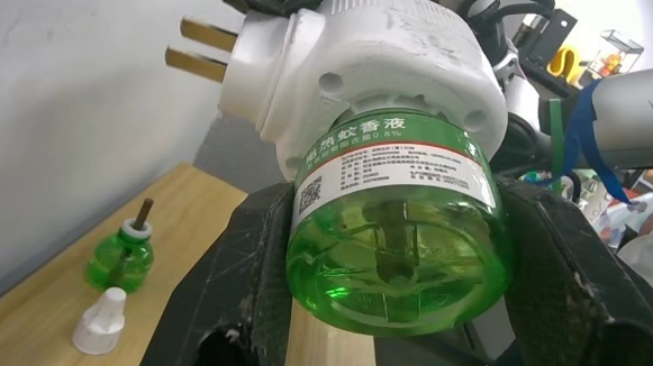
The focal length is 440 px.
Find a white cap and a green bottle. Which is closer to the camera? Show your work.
White cap: at (98, 331), depth ≈ 25.8 cm
Green bottle: at (399, 253), depth ≈ 7.5 cm
Compare the depths: 7.5 < 25.8
Closer to the camera: green bottle
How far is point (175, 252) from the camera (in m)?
0.382
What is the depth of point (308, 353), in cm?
34.1
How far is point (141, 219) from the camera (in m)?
0.309
